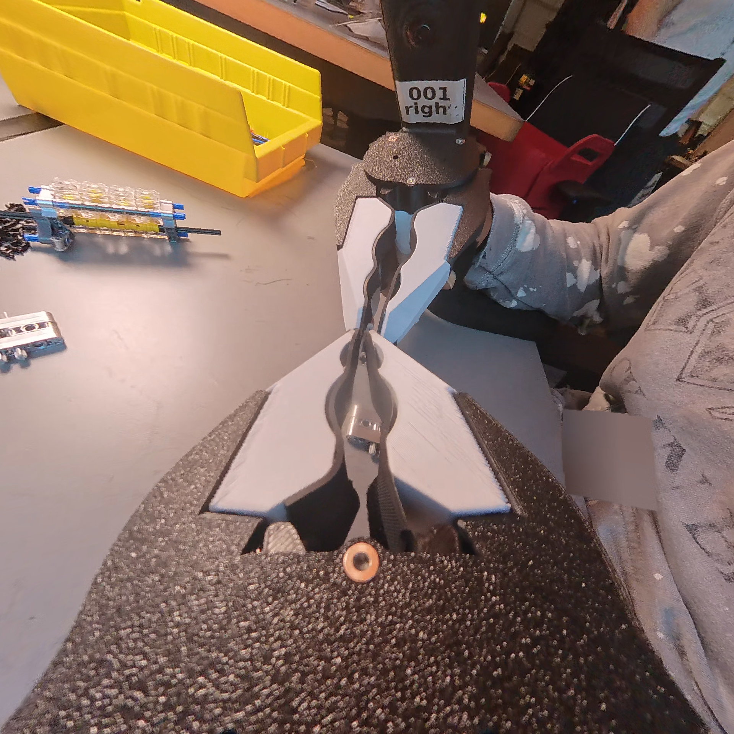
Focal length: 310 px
does the camera sit more than 90 millimeters from the spot at pixel column 346, row 694
Yes or no? No.
does the camera sit more than 300 millimeters from the spot at pixel column 584, row 385
Yes or no? Yes.
does the camera sit more than 170 millimeters from the spot at pixel column 656, row 281
Yes or no? Yes.
